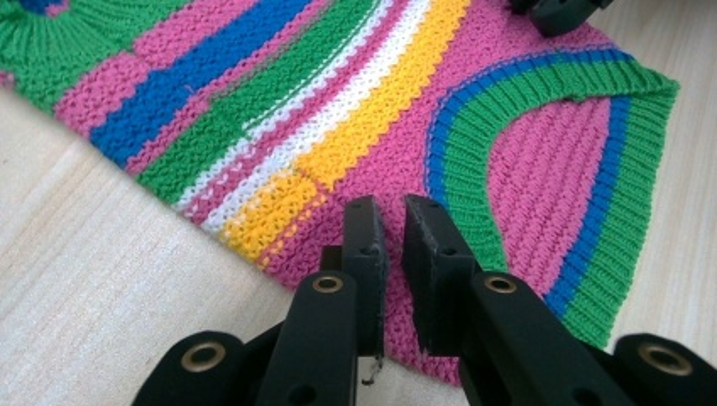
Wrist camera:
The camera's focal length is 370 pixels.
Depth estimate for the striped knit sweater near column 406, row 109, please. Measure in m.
0.118

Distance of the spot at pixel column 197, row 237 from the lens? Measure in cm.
11.1

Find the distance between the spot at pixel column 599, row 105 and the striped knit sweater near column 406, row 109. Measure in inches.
3.5

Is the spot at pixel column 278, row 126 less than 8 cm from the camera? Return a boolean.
false

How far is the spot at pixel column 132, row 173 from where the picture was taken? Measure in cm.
11.0

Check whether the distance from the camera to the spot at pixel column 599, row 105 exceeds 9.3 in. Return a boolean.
false

